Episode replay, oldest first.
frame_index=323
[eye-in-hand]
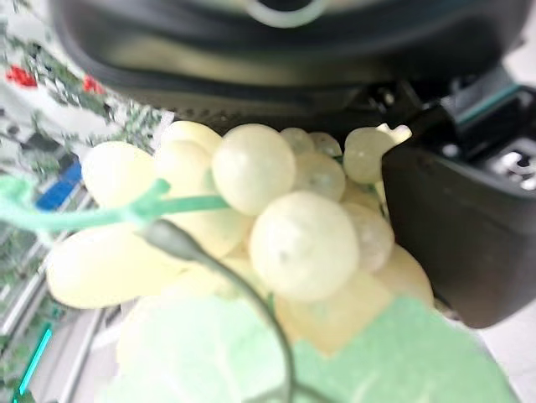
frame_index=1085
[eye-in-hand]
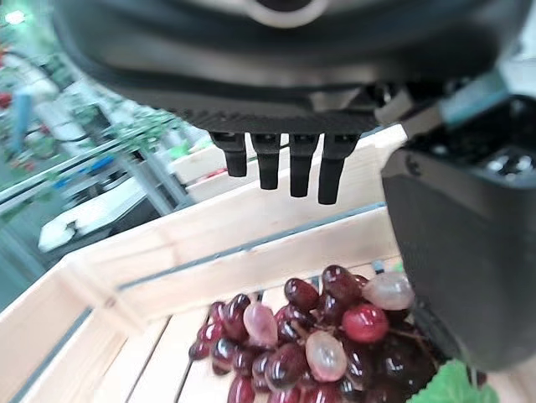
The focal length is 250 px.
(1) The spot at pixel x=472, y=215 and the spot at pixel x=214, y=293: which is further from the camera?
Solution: The spot at pixel x=214, y=293 is more distant.
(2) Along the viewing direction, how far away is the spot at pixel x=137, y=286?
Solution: I'd estimate 32.7 centimeters.
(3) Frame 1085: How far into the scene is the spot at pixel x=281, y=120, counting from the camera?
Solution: Maybe 7.1 centimeters.
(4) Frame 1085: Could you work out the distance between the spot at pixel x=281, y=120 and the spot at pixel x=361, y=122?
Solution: My estimate is 2.2 centimeters.
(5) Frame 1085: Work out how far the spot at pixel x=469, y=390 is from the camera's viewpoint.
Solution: It's roughly 10.7 centimeters from the lens.
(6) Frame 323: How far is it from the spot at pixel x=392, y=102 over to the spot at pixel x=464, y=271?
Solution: It's about 4.7 centimeters.
